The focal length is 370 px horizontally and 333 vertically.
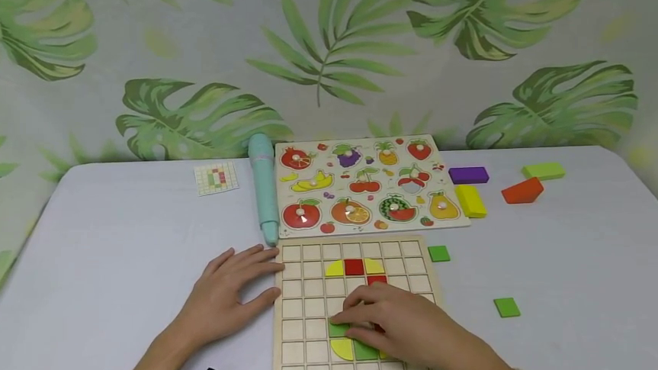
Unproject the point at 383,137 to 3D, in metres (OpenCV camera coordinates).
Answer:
(0.102, -0.099, 0.701)

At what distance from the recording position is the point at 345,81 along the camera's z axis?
0.576 m

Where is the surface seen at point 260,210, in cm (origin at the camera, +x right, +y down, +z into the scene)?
(-10.5, 4.4, 56.1)

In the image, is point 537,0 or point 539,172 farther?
point 539,172

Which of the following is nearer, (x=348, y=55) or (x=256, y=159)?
(x=348, y=55)

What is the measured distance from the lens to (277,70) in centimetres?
53.5

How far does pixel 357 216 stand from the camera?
0.582 metres

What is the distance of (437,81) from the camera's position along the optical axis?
0.597m

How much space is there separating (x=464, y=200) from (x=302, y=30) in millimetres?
369

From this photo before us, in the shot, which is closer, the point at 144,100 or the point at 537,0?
the point at 537,0

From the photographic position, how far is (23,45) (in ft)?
1.481

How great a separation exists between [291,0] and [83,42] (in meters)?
0.282

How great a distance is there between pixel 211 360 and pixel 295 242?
0.199 m

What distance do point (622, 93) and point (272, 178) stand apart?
0.614 metres

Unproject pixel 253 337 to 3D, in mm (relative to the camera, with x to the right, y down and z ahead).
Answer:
(-94, 208, 454)

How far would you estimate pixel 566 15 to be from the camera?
49.1cm

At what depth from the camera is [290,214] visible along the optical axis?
1.908ft

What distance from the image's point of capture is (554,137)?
2.393ft

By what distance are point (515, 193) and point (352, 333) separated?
363 millimetres

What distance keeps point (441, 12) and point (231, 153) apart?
1.350ft

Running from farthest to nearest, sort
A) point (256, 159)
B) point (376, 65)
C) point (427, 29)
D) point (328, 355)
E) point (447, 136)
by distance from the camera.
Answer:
point (447, 136)
point (256, 159)
point (376, 65)
point (427, 29)
point (328, 355)

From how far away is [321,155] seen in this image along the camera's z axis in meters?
0.668

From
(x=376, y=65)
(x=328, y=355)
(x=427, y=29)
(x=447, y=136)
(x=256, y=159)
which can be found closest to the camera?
(x=328, y=355)
